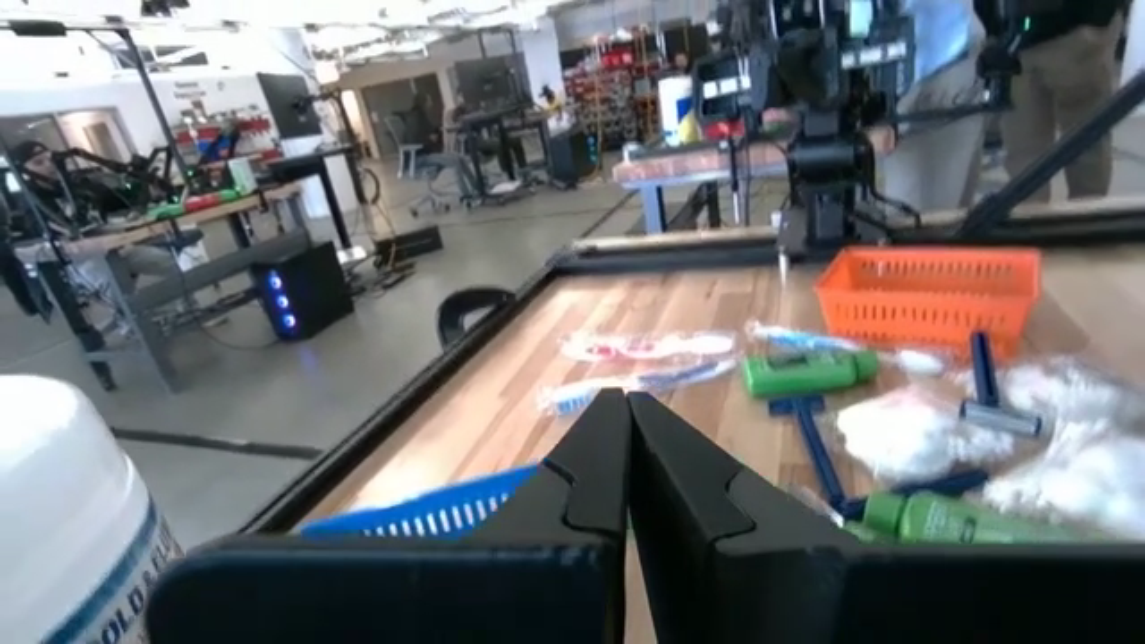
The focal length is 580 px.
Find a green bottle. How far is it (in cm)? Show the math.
Pixel: (797, 374)
Edges: (745, 379), (876, 366)
Size in pixels = sqrt((876 - 745)^2 + (379 - 366)^2) = 132 px
True size: about 10.1 cm
Depth = focal length * true size / size in pixels = 580 * 10.1 / 132 = 44.4 cm
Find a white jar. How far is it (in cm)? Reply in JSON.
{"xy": [90, 546], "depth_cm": 10.8}
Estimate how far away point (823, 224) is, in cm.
69.4
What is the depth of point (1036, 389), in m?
0.37
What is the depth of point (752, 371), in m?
0.46
